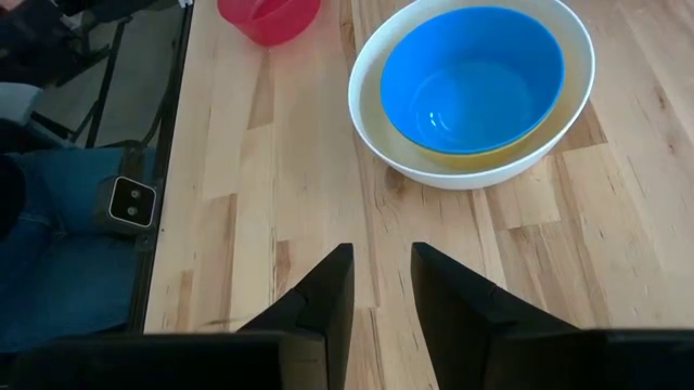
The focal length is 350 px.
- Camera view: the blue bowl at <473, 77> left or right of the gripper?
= right
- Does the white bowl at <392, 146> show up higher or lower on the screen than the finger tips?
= higher
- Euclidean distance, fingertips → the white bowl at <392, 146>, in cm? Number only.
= 14.7
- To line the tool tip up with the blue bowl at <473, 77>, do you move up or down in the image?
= up
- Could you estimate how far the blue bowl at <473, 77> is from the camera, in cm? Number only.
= 27.8
